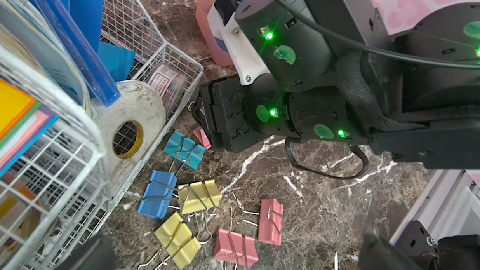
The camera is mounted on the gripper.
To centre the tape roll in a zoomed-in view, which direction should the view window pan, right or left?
Left.
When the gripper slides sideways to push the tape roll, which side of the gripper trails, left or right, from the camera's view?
Right.
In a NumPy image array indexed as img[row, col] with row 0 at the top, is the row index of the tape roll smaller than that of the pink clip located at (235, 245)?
Yes.
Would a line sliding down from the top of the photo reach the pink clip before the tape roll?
No.
